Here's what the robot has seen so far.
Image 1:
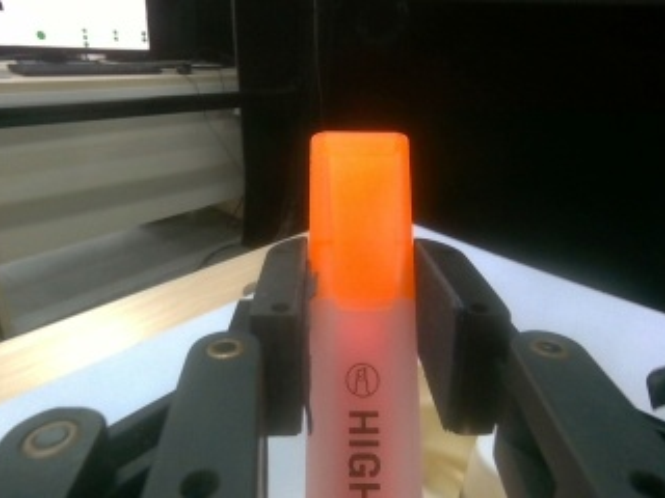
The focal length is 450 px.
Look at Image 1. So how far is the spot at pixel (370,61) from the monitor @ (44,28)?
About 98 cm

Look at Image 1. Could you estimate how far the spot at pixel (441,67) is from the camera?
About 109 cm

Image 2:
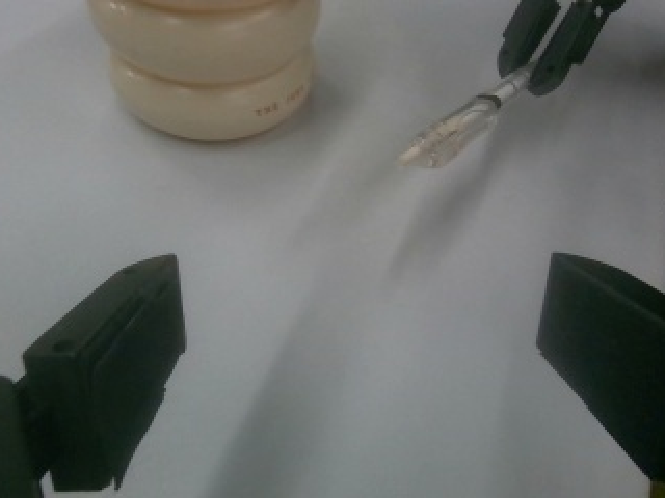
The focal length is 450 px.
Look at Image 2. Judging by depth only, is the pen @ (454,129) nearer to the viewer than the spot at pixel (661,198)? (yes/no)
Yes

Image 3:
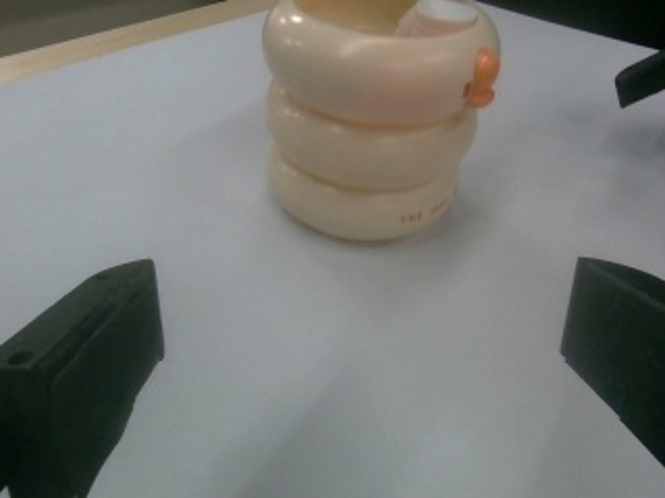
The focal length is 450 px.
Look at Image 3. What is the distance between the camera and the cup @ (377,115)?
About 17 cm

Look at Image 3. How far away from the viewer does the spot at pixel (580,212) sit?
About 26 cm

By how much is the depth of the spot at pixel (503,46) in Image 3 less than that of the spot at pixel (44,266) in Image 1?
125 cm

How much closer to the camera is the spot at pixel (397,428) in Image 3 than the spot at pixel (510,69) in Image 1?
80 cm

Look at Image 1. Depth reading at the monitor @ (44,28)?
About 132 cm

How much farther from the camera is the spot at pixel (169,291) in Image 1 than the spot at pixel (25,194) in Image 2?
28 cm

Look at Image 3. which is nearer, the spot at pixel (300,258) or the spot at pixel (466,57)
The spot at pixel (466,57)

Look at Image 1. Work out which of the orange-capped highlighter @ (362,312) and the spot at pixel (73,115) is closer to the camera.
The orange-capped highlighter @ (362,312)

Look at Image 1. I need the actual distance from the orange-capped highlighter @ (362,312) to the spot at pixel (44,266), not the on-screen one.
About 193 cm

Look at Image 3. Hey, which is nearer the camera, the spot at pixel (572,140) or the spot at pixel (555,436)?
The spot at pixel (555,436)

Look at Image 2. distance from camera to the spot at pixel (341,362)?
About 17 cm

